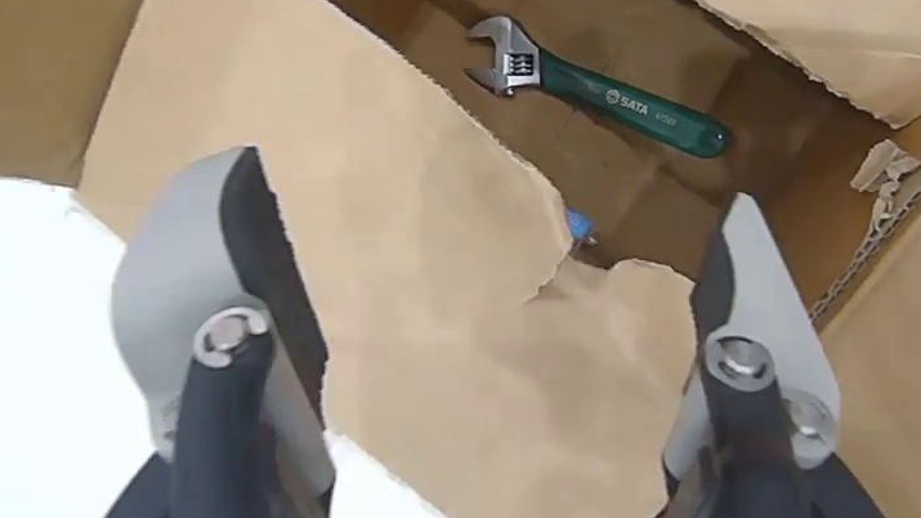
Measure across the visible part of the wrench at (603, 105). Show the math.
Actual size ≈ 13.3 cm
Edge pixels: (494, 51), (708, 157)
Size in pixels = √((708 − 494)² + (157 − 51)²) = 239 px
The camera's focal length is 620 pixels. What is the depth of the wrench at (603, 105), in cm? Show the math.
Depth = focal length × actual size ÷ size in pixels = 620 × 13.3 ÷ 239 = 34.5 cm
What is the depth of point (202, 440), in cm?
7.1
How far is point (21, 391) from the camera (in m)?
0.44
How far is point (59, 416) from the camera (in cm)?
43.2
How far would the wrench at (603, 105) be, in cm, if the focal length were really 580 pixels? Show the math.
Depth = focal length × actual size ÷ size in pixels = 580 × 13.3 ÷ 239 = 32.3 cm
